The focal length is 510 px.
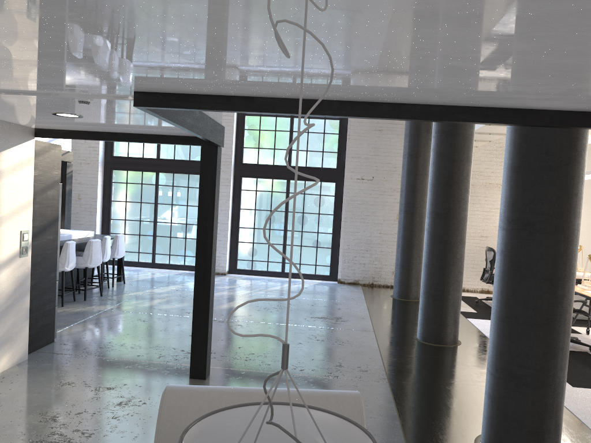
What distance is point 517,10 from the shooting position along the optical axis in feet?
4.57

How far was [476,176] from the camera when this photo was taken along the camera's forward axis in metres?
10.8

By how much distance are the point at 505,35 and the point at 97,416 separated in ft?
12.4

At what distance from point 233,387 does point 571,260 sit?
241 cm

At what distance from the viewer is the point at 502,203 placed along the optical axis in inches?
144

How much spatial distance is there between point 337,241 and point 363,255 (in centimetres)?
68

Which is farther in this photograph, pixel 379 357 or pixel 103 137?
pixel 379 357

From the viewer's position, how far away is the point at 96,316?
22.8ft

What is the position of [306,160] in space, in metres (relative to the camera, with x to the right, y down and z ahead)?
(0.24, -1.53, 11.40)

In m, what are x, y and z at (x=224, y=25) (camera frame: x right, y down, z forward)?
(-0.23, -0.66, 1.65)

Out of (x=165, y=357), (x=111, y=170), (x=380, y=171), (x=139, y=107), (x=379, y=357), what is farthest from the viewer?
(x=111, y=170)

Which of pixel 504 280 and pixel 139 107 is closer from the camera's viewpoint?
pixel 139 107

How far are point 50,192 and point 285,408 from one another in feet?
17.1

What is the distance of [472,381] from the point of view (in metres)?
5.24

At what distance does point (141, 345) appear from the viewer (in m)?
5.79

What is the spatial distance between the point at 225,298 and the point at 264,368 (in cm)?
363

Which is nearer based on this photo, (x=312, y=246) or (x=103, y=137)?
(x=103, y=137)

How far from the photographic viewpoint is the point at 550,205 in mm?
3393

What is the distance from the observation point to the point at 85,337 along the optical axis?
19.5ft

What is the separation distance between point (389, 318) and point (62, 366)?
4.81 m

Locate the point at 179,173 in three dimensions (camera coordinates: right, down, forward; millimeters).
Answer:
(-2637, -1272, 11605)

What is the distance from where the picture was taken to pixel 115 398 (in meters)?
4.27

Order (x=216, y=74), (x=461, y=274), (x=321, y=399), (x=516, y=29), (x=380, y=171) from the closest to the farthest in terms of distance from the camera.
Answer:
(x=516, y=29) → (x=216, y=74) → (x=321, y=399) → (x=461, y=274) → (x=380, y=171)
